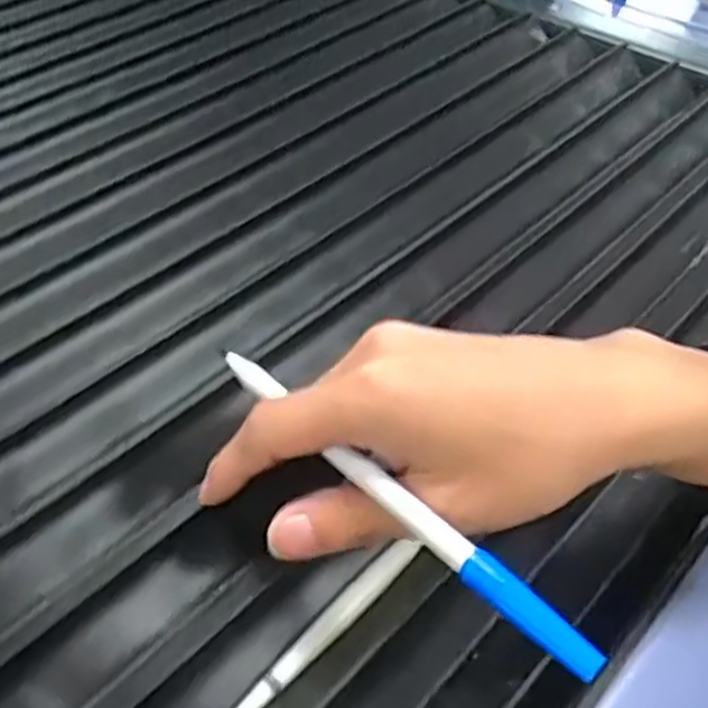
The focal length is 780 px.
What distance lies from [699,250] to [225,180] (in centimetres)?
29.0

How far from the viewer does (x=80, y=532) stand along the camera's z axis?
33.3 centimetres

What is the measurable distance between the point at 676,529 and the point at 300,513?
17.2cm

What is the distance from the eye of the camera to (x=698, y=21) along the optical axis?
637 mm

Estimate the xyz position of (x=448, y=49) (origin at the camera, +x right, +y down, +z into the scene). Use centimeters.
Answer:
(7.3, -23.4, 60.7)

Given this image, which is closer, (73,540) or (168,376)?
(73,540)

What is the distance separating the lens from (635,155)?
525 millimetres

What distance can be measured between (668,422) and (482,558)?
0.079m

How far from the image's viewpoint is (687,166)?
1.715ft

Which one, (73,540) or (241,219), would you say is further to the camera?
(241,219)

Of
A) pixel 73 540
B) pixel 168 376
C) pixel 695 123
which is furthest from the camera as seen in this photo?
pixel 695 123

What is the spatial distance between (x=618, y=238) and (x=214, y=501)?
1.010 ft

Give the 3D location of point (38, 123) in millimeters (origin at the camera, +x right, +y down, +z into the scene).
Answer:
(-230, -168, 572)

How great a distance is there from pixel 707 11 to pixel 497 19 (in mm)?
169

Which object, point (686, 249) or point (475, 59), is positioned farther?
point (475, 59)

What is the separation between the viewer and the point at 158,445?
0.356 meters

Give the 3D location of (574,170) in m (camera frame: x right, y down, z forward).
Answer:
(0.149, -0.124, 0.532)

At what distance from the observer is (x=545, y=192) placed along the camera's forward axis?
0.519m

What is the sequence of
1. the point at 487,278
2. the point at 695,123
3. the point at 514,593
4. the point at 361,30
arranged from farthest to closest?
the point at 361,30, the point at 695,123, the point at 487,278, the point at 514,593

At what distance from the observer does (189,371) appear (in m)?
0.384

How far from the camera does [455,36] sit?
62.4 cm

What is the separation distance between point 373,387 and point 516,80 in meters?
0.400

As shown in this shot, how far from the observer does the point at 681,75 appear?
588mm
